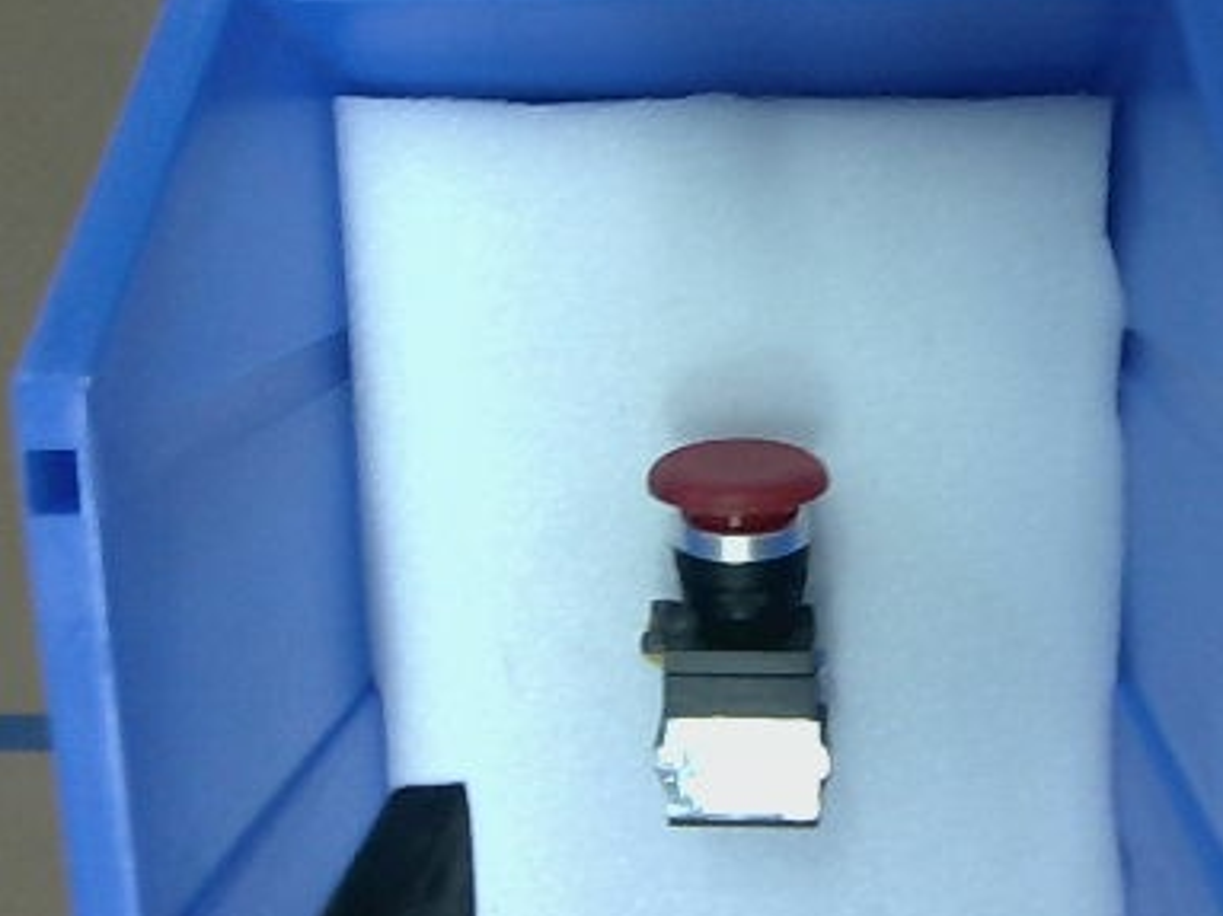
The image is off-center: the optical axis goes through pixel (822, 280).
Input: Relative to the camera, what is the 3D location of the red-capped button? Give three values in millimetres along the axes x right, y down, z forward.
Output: (-18, 41, 299)
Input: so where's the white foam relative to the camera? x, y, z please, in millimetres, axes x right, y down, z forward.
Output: (10, 0, 328)
